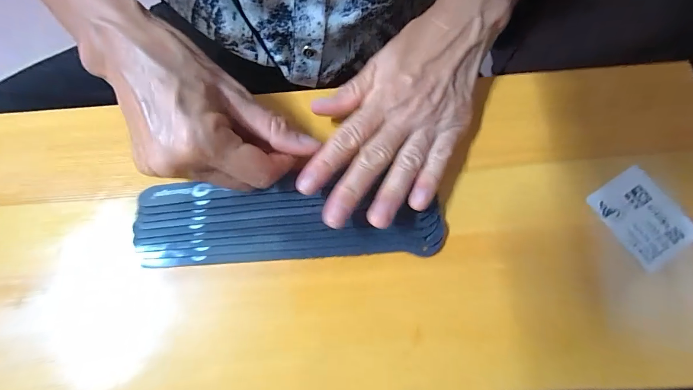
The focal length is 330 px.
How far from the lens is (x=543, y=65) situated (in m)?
0.545

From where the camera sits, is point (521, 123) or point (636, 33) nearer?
point (521, 123)

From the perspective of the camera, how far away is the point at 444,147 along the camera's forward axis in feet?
0.698

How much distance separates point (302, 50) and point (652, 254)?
11.66 inches

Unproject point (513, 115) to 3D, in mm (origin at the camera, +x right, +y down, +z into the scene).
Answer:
(127, -60, 249)

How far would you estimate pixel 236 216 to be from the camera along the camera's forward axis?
219 mm

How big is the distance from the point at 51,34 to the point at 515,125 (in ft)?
8.652

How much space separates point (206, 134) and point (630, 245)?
0.280 metres

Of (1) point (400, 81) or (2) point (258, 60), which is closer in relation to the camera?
(1) point (400, 81)

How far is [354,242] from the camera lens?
0.212 metres

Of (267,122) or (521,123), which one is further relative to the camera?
(521,123)

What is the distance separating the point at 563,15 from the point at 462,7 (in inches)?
16.87

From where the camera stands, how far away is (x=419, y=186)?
20.7 centimetres

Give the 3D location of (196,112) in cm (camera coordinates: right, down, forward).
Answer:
(-8.0, -4.4, 17.3)

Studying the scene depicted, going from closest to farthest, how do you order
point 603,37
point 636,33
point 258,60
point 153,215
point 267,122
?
point 267,122 → point 153,215 → point 258,60 → point 636,33 → point 603,37

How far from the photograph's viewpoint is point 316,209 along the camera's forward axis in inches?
8.58

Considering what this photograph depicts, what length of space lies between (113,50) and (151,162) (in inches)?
2.64

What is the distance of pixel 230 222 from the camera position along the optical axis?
218 mm

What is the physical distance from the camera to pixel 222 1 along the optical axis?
0.894 ft

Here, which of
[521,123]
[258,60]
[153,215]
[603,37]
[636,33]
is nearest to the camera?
[153,215]

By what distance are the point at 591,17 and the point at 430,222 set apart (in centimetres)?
47.6

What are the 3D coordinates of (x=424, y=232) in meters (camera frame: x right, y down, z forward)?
(0.052, 0.025, 0.218)

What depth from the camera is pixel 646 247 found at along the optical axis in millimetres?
222
